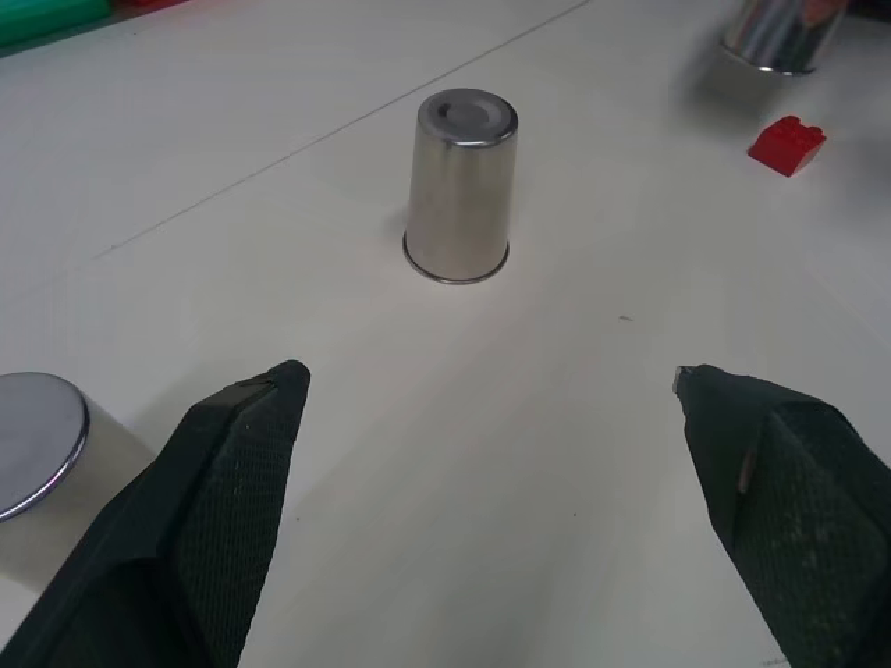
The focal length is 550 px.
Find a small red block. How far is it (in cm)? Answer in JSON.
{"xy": [787, 145], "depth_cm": 34.9}
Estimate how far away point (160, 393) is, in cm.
23.6
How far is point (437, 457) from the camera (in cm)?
22.2
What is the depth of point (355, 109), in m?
0.362
